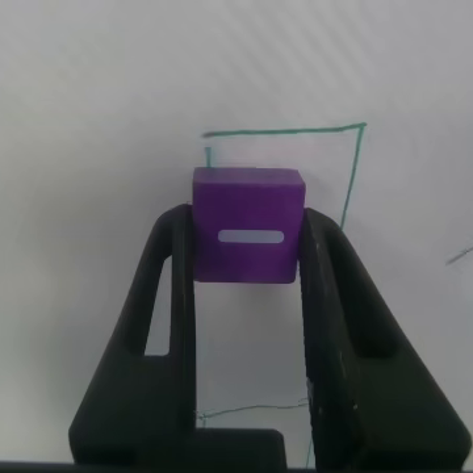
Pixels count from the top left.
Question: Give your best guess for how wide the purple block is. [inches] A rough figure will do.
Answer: 1

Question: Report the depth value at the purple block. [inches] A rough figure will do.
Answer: 5

